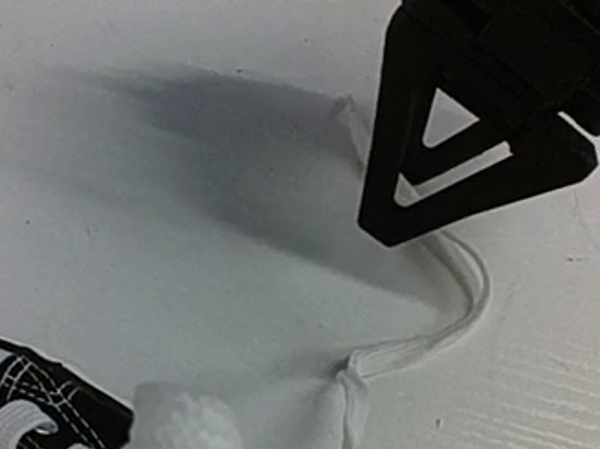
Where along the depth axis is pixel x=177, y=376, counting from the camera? The depth is 19.2cm.
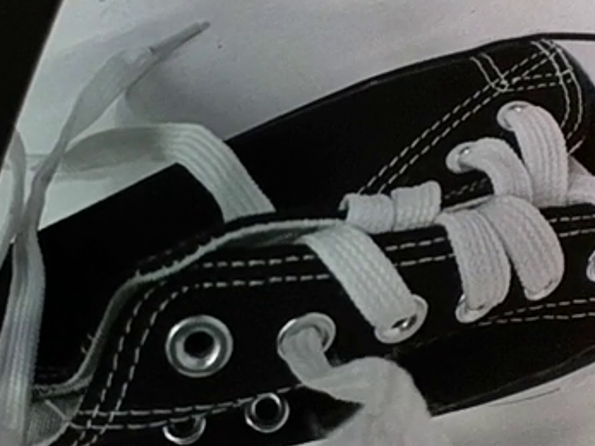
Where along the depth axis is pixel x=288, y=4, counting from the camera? The depth is 18.3cm.
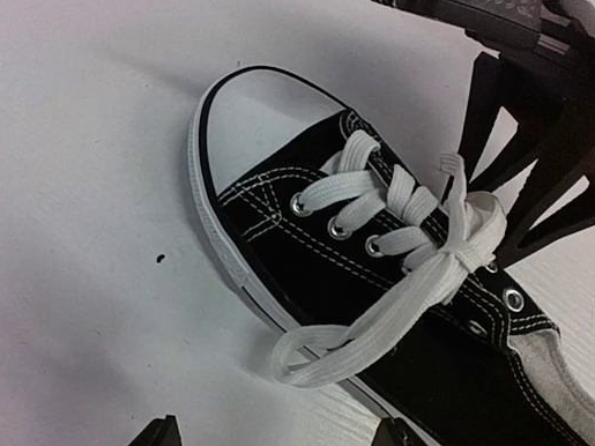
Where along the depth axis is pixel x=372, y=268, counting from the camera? The depth is 14.8cm.
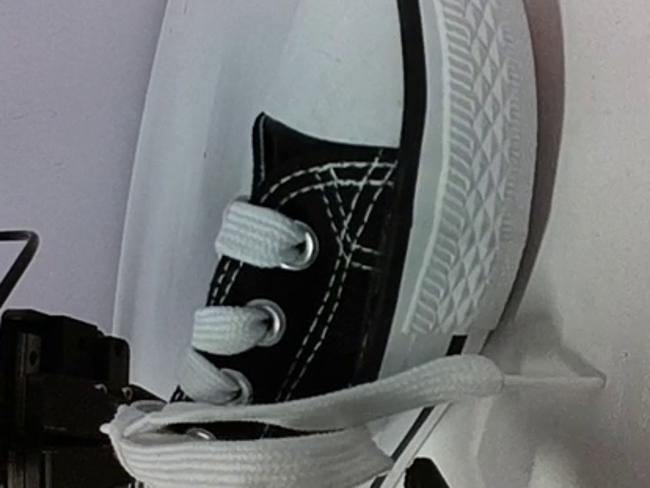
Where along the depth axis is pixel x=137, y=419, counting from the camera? The depth is 10.9cm.
